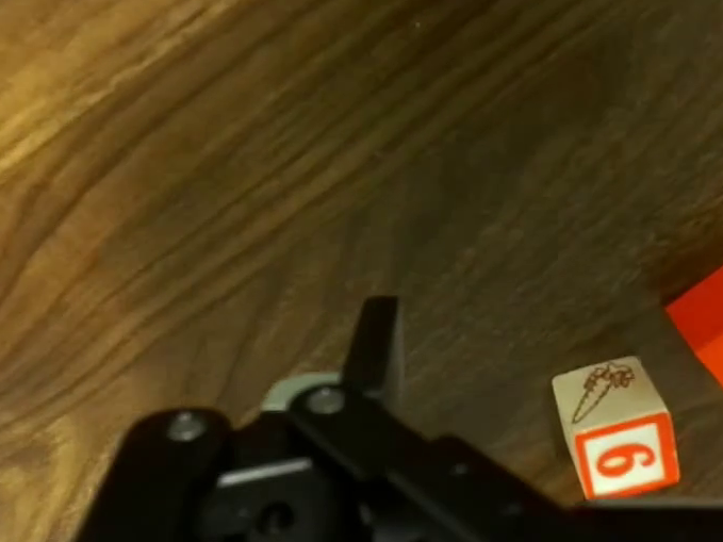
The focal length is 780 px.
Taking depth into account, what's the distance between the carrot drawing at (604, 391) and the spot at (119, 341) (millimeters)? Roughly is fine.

Straight line: 150 millimeters.

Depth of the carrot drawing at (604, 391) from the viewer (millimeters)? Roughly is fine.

The depth is 241 millimeters.

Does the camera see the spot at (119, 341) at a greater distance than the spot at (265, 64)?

Yes.

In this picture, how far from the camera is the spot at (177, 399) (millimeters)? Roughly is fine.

The spot at (177, 399) sits about 261 millimeters away.

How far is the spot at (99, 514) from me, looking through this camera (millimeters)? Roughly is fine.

Roughly 97 millimeters.

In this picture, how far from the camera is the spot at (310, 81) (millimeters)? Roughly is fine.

About 212 millimeters from the camera.

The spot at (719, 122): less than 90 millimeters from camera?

No.

